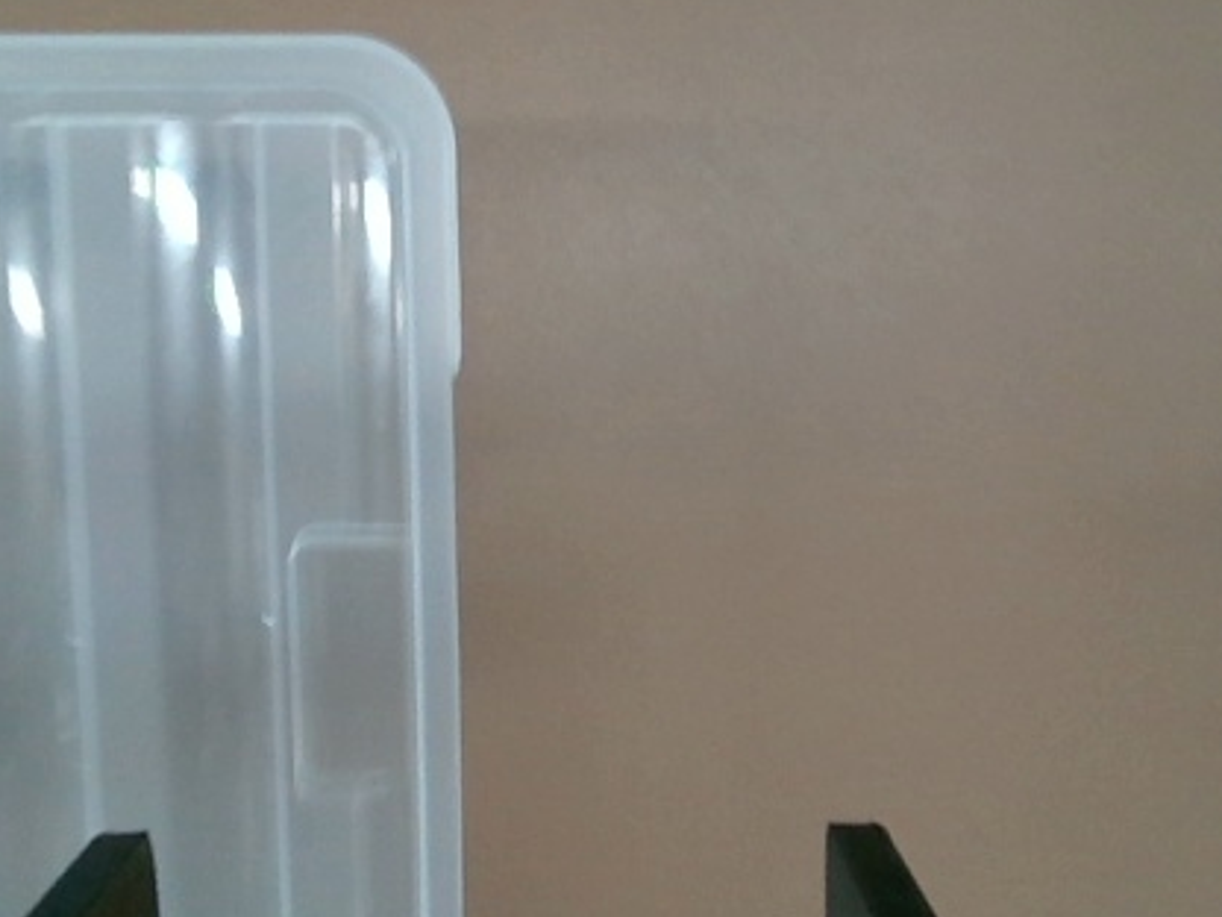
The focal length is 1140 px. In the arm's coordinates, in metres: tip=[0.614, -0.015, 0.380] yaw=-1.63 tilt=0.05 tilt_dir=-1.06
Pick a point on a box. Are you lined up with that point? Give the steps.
Box: at (101, 589)
Where the gripper would land: (505, 491)
Gap right in the image ≈ -0.157 m
Gap up in the image ≈ -0.023 m
Image right, in the arm's axes = (cos(yaw), sin(yaw)) = (cos(-1.63), sin(-1.63)) = (-0.059, -0.998)
Image up, in the arm's axes = (-sin(yaw), cos(yaw)) = (0.998, -0.059)
Move = gap right × image right + gap up × image up = -0.157 × (-0.059, -0.998) + (-0.023) × (0.998, -0.059) = (-0.014, 0.158) m
New position = tip + move = (0.614, -0.015) + (-0.014, 0.158) = (0.600, 0.143) m
Distance to move = √((-0.014)² + 0.158²) = 0.159 m
Lined up (within 0.02 m)? 0.159 ≥ 0.02, so no
